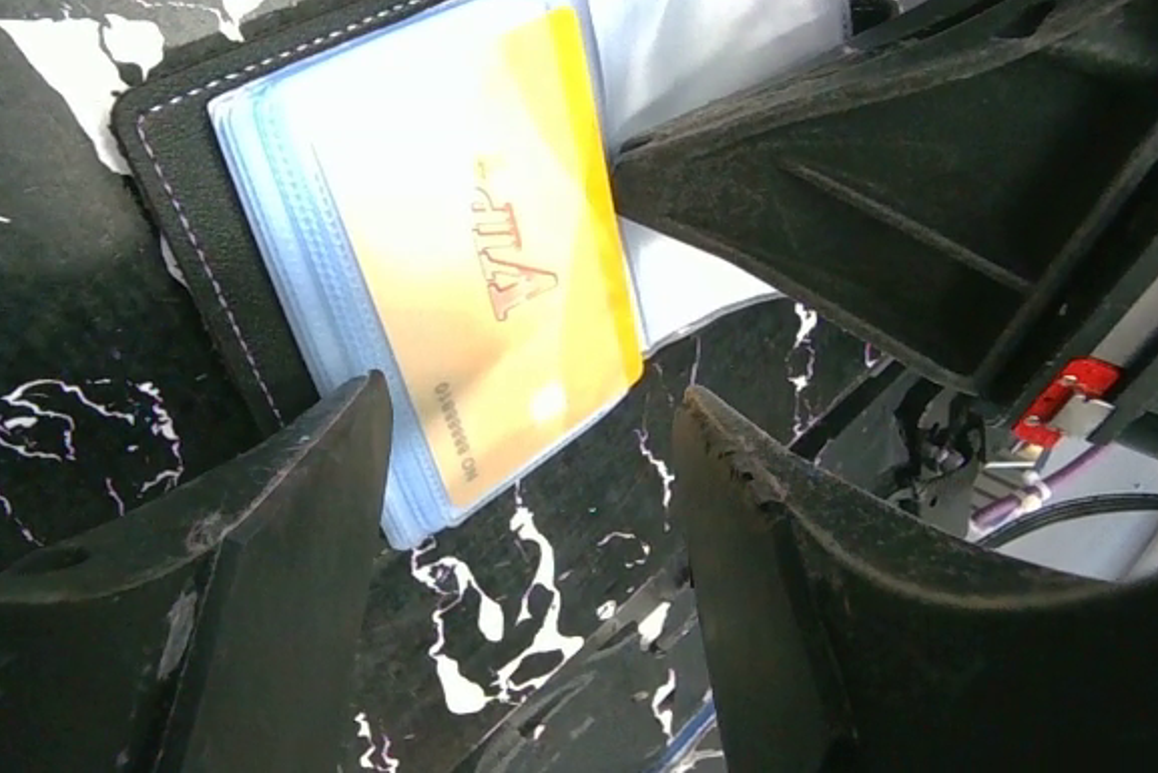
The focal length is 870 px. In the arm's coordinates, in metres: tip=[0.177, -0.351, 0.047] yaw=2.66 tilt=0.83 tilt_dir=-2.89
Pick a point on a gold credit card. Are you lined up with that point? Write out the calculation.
Gold credit card: pixel (506, 251)
Spot straight below the gripper: (458, 364)
Gap right in the picture ≈ 0.011 m
Gap up in the picture ≈ 0.020 m
Picture right, in the arm's axes = (cos(yaw), sin(yaw)) = (cos(2.66), sin(2.66)) = (-0.886, 0.463)
Picture up, in the arm's axes = (-sin(yaw), cos(yaw)) = (-0.463, -0.886)
Move = gap right * picture right + gap up * picture up = 0.011 * (-0.886, 0.463) + 0.020 * (-0.463, -0.886) = (-0.019, -0.013) m
Target = tip + move = (0.177, -0.351) + (-0.019, -0.013) = (0.158, -0.364) m
Distance to move = sqrt((-0.019)^2 + (-0.013)^2) = 0.023 m
Lined up (within 0.02 m)? 0.023 >= 0.02, so no
